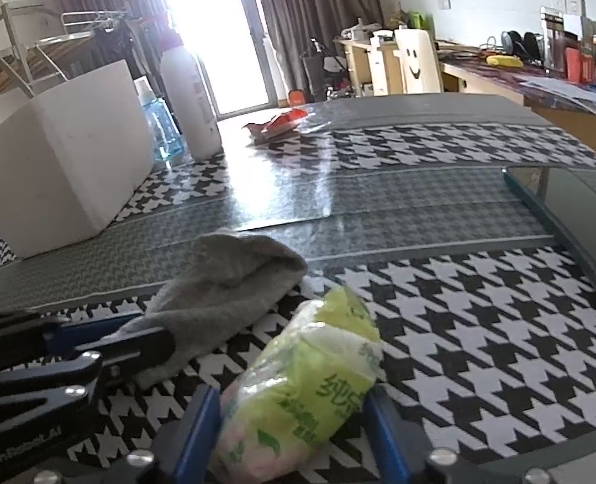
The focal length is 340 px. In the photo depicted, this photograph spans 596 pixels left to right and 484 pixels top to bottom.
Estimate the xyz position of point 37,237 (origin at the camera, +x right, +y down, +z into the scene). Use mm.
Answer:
(-288, -20, 297)

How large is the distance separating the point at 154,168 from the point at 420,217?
1.148 ft

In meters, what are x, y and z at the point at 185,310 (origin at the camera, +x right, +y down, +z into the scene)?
(-0.056, 0.033, 0.158)

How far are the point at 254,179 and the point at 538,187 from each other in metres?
0.236

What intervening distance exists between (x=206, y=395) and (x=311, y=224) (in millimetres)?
146

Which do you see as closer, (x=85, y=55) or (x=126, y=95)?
(x=126, y=95)

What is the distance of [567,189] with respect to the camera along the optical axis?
19.1 centimetres

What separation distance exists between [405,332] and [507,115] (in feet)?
1.316

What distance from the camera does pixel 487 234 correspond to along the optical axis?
185mm

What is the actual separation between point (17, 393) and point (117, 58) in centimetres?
409.9

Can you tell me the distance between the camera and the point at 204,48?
10.654 feet

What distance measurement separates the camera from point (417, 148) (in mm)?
301

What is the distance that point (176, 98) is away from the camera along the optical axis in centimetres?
34.1

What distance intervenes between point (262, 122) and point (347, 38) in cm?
280.5

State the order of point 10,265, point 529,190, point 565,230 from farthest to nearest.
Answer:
1. point 10,265
2. point 529,190
3. point 565,230

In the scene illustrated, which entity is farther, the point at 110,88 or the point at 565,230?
the point at 110,88

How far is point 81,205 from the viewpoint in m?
0.274

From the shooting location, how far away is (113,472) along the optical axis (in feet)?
0.185

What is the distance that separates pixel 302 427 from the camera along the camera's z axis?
0.317ft

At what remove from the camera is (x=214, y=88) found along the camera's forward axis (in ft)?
11.600

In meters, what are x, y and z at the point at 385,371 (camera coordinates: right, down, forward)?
(0.036, 0.051, 0.127)

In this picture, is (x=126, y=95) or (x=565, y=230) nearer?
(x=565, y=230)

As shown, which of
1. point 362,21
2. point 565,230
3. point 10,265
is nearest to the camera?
point 565,230
